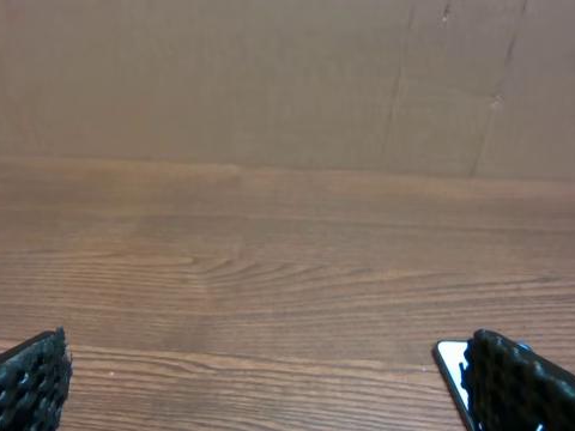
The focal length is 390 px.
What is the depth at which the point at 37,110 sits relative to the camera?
57.0 centimetres

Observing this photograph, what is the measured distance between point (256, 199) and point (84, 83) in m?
0.316

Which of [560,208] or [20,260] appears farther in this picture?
[560,208]

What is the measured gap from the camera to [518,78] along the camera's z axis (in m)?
0.575

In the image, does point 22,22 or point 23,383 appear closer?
point 23,383

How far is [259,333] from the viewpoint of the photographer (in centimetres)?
31.8

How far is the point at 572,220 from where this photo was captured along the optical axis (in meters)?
0.528

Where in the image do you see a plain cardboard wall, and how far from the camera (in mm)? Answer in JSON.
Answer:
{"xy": [230, 72], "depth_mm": 556}

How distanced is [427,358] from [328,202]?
256mm

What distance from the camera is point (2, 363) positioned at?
68 mm

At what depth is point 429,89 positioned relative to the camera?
578mm

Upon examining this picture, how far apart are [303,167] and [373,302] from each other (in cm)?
31.2

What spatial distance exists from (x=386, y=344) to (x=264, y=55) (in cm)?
41.5

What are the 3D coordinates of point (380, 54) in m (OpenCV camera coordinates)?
(0.128, -0.225, 0.553)

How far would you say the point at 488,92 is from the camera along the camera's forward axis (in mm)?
583

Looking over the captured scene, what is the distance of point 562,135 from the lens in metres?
0.618

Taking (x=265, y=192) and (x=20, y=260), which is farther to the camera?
(x=265, y=192)

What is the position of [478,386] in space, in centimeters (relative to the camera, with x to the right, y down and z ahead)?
(4.3, 3.9, 9.2)
